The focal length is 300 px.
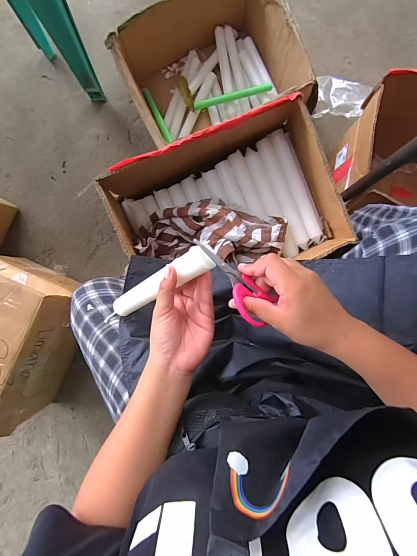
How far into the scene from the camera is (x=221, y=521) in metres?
0.196

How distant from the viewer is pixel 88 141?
1.013 metres

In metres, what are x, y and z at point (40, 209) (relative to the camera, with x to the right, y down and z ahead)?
(-0.572, -0.234, 1.022)

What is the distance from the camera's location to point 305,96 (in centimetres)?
79.7

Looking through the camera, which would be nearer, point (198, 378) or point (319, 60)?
point (198, 378)

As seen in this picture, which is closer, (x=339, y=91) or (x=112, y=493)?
(x=112, y=493)

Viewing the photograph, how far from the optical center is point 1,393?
72.6 cm

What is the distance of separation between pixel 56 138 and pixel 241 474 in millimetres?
1150

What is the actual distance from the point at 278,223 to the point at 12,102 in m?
1.052

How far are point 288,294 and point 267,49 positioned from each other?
959 mm

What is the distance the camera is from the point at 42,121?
40.14 inches

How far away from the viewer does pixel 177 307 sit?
0.374 metres

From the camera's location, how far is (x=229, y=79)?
0.933 meters

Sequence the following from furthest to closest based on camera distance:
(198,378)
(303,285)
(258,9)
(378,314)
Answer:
(258,9)
(198,378)
(378,314)
(303,285)

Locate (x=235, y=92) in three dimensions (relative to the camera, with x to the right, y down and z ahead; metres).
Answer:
(0.085, -0.578, 0.933)

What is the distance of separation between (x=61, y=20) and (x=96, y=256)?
0.632m

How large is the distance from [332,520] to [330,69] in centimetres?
120.2

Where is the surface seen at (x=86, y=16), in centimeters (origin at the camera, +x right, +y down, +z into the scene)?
(-41.4, -89.1, 101.6)

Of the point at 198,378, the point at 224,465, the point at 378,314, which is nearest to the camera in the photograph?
the point at 224,465

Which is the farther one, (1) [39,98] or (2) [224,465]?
(1) [39,98]

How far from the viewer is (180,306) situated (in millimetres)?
375

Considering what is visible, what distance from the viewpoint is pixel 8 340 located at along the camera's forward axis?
726 mm

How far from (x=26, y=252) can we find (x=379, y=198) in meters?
1.057
